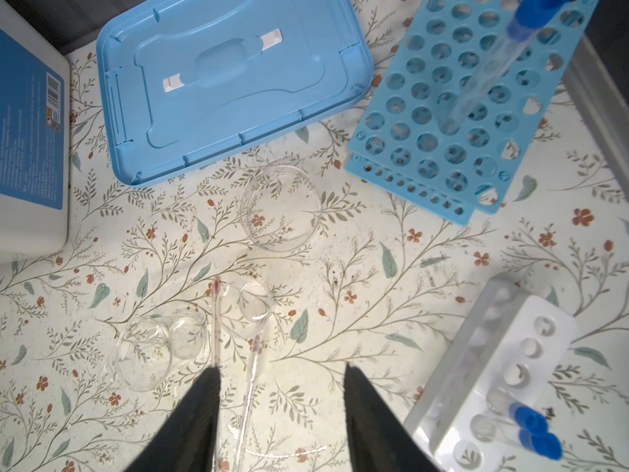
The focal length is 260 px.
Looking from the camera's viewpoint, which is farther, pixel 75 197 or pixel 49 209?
pixel 75 197

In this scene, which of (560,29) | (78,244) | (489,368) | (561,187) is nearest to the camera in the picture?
(489,368)

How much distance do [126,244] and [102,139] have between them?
0.148 meters

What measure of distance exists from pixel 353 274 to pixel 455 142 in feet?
0.471

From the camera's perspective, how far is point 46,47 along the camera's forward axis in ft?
1.010

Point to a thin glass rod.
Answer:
(215,323)

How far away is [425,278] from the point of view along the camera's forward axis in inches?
10.95

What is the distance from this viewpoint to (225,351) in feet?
0.921

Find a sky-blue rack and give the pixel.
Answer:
[449,106]

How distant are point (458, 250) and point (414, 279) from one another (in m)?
0.050

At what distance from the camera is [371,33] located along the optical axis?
31.9cm

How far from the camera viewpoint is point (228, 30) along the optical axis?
1.083 ft

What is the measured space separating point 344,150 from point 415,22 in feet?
0.402

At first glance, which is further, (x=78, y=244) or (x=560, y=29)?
(x=78, y=244)

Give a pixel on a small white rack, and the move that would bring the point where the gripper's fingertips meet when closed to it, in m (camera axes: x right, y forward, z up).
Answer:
[490, 368], offset (0.144, 0.125, -0.045)

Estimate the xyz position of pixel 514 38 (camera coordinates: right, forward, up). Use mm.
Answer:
(101, 147, 94)

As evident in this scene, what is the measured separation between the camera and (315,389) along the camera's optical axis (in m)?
0.270

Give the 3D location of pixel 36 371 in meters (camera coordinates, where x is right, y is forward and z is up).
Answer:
(-0.345, 0.291, -0.159)

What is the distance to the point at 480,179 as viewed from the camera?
23.1 centimetres

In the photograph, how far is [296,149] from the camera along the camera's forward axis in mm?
307
